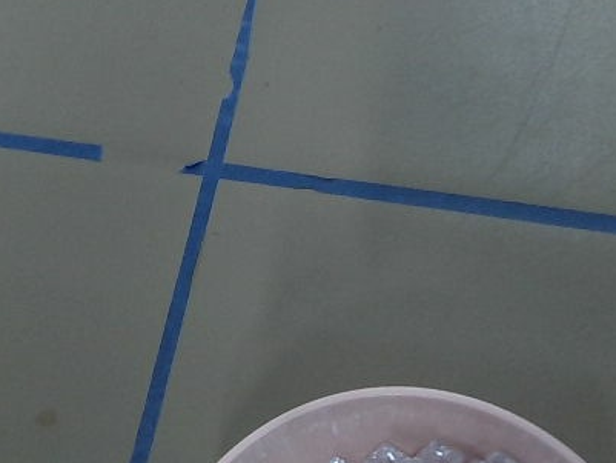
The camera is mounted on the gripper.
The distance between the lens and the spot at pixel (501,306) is 36.9 cm.
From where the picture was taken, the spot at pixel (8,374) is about 41.5 cm away.
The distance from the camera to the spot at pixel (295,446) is 31.0 cm.
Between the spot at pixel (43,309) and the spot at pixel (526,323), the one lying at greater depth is the spot at pixel (43,309).
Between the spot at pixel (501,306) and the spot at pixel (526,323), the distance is 1.5 cm.
